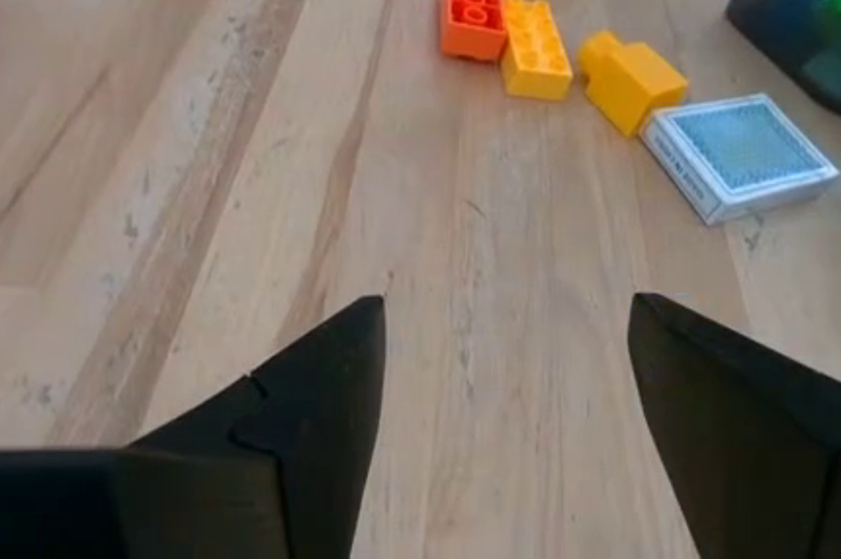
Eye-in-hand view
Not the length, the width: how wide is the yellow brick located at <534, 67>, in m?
0.034 meters.
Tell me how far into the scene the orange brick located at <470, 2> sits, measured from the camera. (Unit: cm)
35.0 centimeters.
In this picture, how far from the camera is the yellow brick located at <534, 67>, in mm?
334 millimeters.
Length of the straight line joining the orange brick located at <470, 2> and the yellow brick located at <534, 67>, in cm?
5.4 centimeters.
